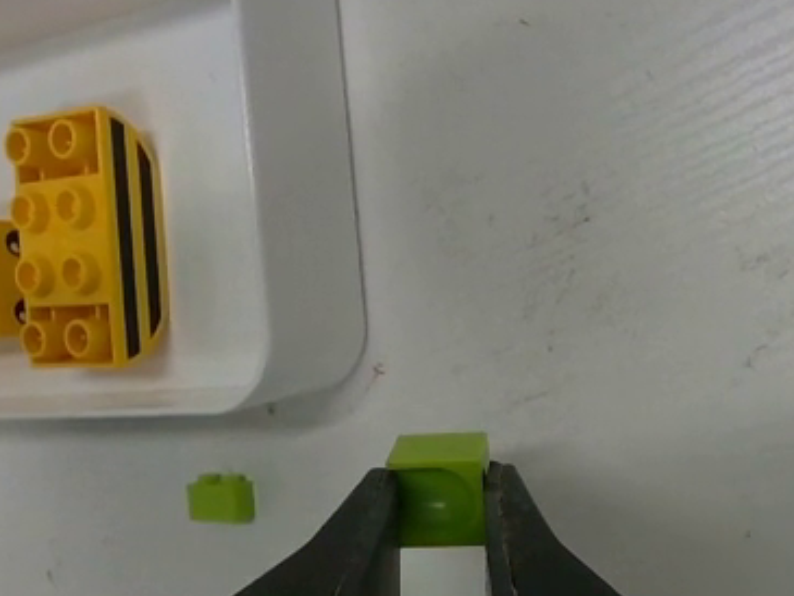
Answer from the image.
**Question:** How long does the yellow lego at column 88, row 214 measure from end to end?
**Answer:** 0.062 metres

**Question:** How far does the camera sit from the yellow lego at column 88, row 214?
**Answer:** 0.205 metres

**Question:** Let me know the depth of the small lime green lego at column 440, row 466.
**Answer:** 0.139 metres

